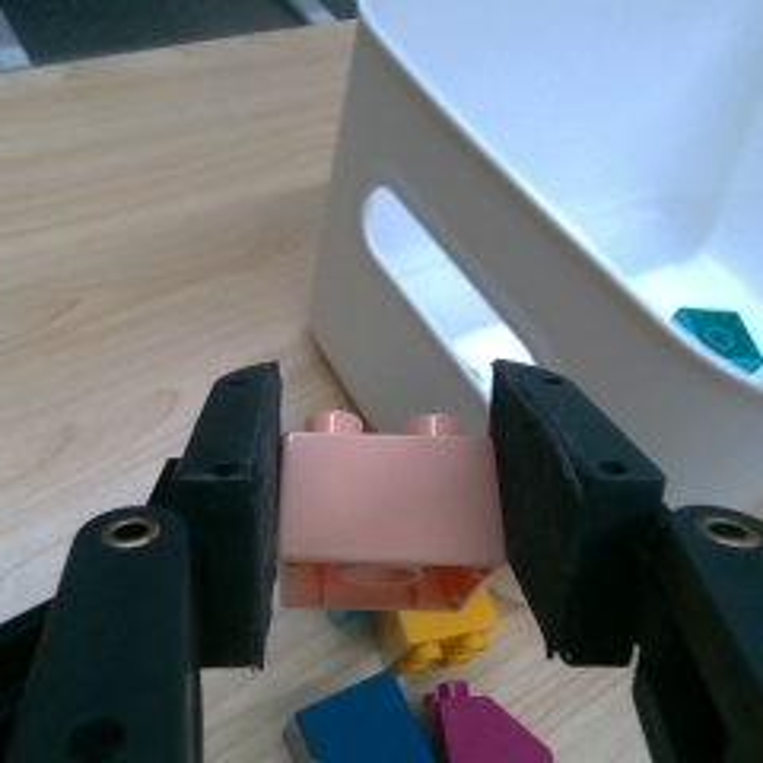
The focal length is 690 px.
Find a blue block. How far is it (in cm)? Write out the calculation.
Pixel: (357, 726)
Opposite edges: (297, 716), (414, 716)
Apparent size = 414 − 297 = 117 px
Real size ≈ 3.4 cm
Distance from the camera = focal length × real size ÷ apparent size = 690 × 3.4 ÷ 117 = 20.1 cm
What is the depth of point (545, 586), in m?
0.08
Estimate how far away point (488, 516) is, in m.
0.10
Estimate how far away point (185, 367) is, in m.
0.29
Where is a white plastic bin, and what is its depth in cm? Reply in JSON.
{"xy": [602, 170], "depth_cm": 35.8}
